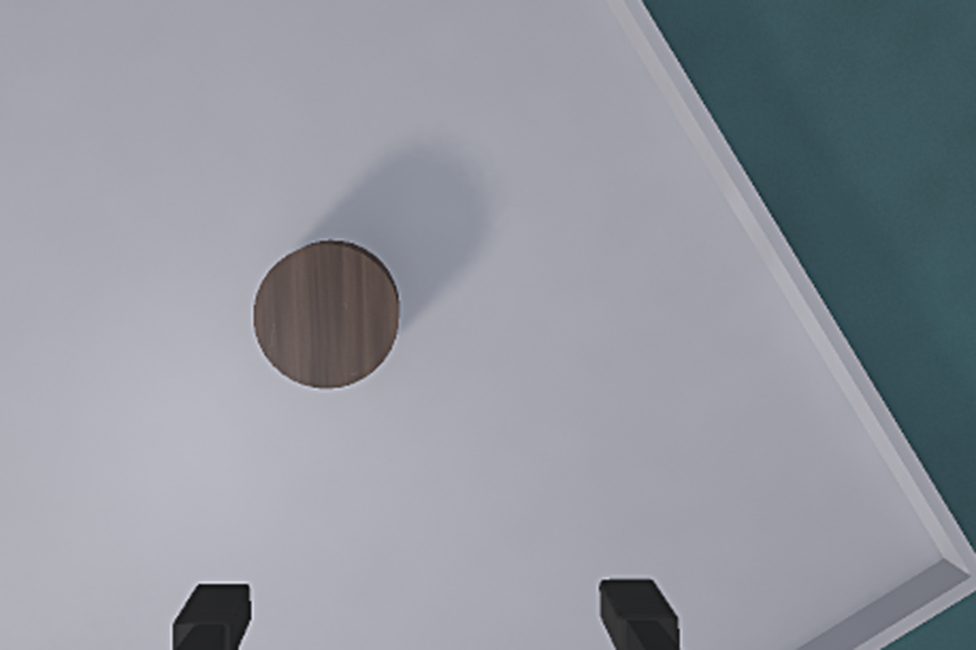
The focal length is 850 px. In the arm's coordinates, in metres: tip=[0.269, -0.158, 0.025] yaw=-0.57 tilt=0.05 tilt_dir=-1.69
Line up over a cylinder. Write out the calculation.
Cylinder: at (327, 314)
Where the gripper would land: (415, 438)
Error right in the image ≈ -0.023 m
Error up in the image ≈ 0.040 m
Image right, in the arm's axes = (cos(yaw), sin(yaw)) = (cos(-0.57), sin(-0.57)) = (0.842, -0.540)
Image up, in the arm's axes = (-sin(yaw), cos(yaw)) = (0.540, 0.842)
Move = error right * image right + error up * image up = -0.023 * (0.842, -0.540) + 0.040 * (0.540, 0.842) = (0.002, 0.046) m
Goal = tip + move = (0.269, -0.158) + (0.002, 0.046) = (0.271, -0.112) m
Distance to move = sqrt(0.002^2 + 0.046^2) = 0.046 m
Already lined up (within 0.02 m)? 0.046 >= 0.02, so no
